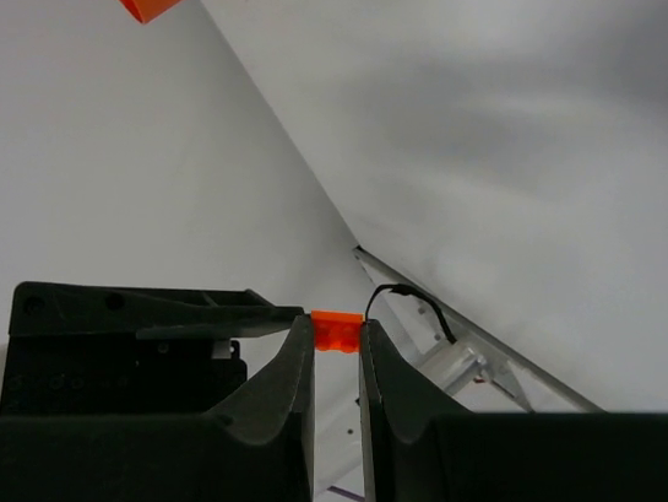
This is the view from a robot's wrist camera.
1. how far away is the surface at [367, 118] from the camera in this shot
No need to be exact.
426 millimetres
2. how far past the surface at [53, 373] is the surface at [68, 141], depth-wise
No need to be exact.
502 millimetres
3. Now determine: the surface at [503, 436] or the surface at [30, 219], which is farther from the camera?
the surface at [30, 219]
